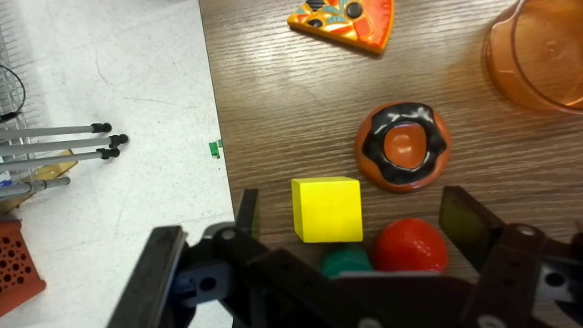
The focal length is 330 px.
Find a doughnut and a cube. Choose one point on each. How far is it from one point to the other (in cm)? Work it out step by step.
Doughnut: pixel (437, 136), depth ≈ 20.8 cm
Cube: pixel (330, 214), depth ≈ 21.8 cm
Gap across the image ≈ 8.2 cm
Depth gap = 21.8 - 20.8 = 1.0 cm
Total distance = √(gap across the image² + depth gap²) = √(8.2² + 1.0²) = 8.3 cm
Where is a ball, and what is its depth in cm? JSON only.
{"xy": [412, 246], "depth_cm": 20.5}
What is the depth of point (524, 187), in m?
0.23
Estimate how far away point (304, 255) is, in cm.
24.9
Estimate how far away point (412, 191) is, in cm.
23.6
